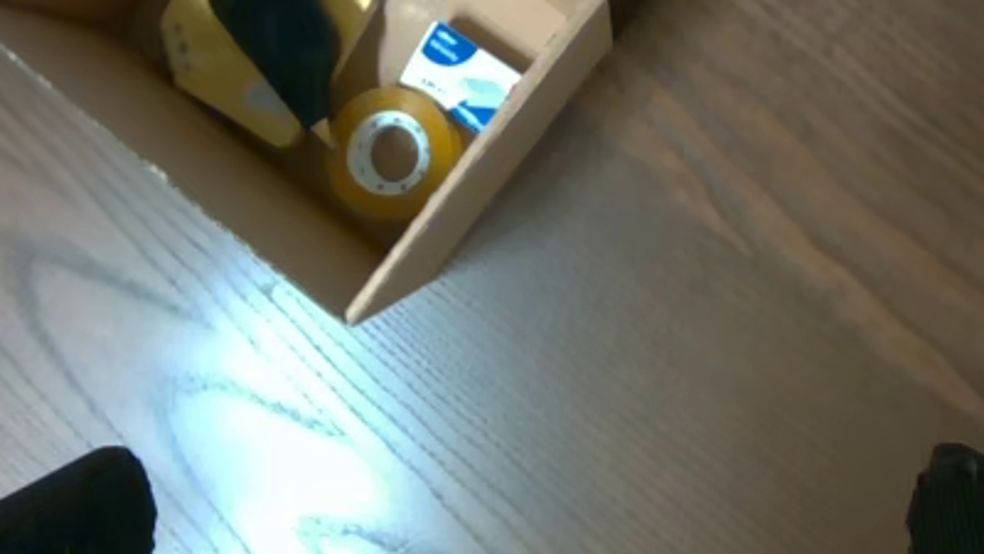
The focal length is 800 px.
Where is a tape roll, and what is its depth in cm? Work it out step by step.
Location: (387, 112)
Edges: (347, 202), (428, 99)
Apparent size = √((428 - 347)² + (202 - 99)²) = 131 px
Physical size ≈ 5.6 cm
Distance from the camera = focal length × physical size / apparent size = 800 × 5.6 / 131 = 34.2 cm
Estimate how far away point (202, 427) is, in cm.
37.6
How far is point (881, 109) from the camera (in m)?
0.325
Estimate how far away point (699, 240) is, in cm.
33.8
